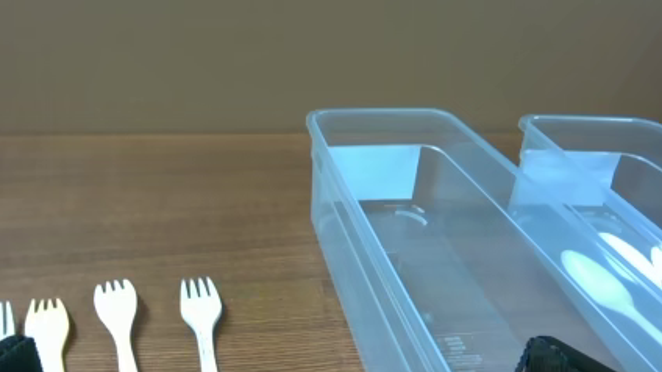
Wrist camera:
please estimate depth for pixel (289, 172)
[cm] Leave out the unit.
55
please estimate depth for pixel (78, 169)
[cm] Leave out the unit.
51
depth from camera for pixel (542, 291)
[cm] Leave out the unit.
39
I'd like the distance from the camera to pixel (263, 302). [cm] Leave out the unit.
37
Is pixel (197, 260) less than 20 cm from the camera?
Nope
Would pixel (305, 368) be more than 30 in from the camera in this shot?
Nope
